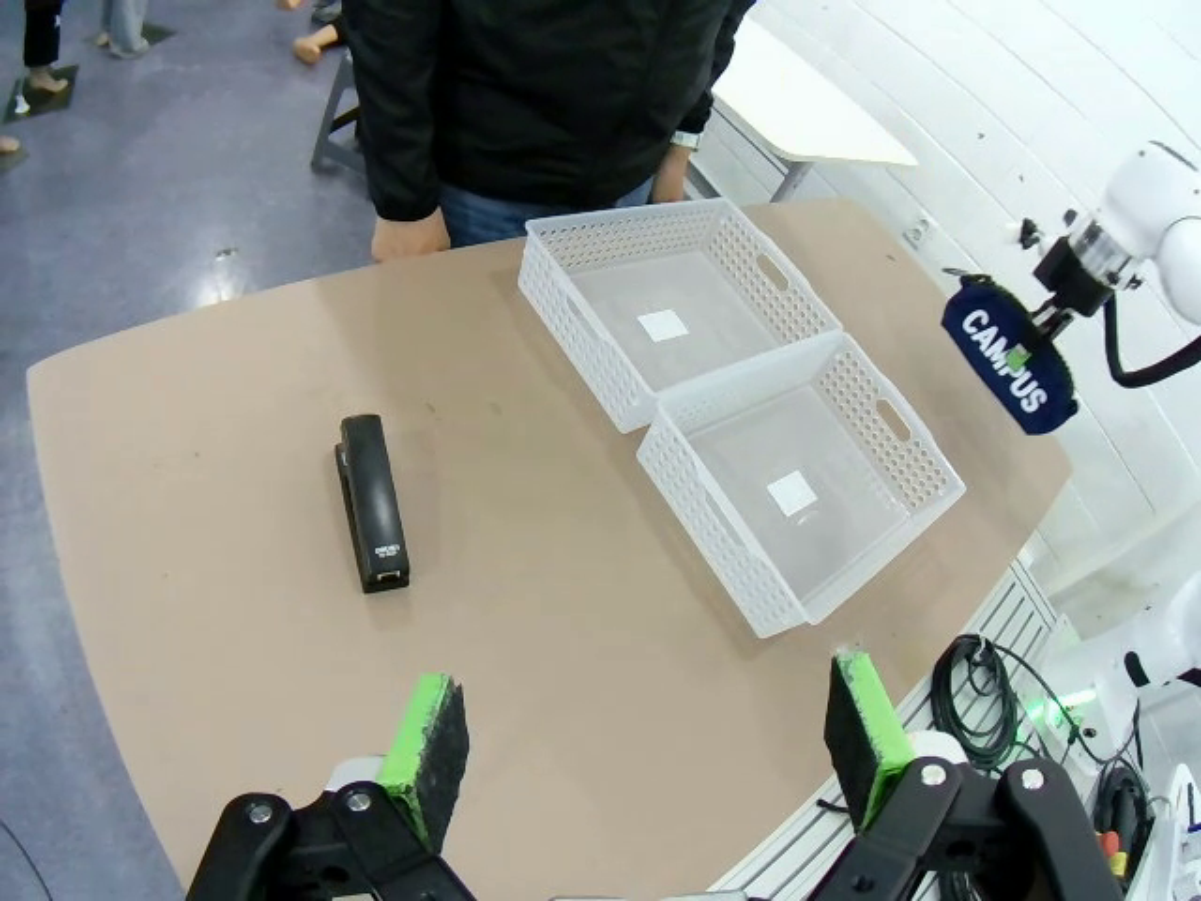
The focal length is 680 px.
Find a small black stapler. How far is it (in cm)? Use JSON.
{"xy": [364, 470], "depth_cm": 42.6}
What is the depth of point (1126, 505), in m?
1.683
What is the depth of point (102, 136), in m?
1.611
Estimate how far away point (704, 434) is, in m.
0.632
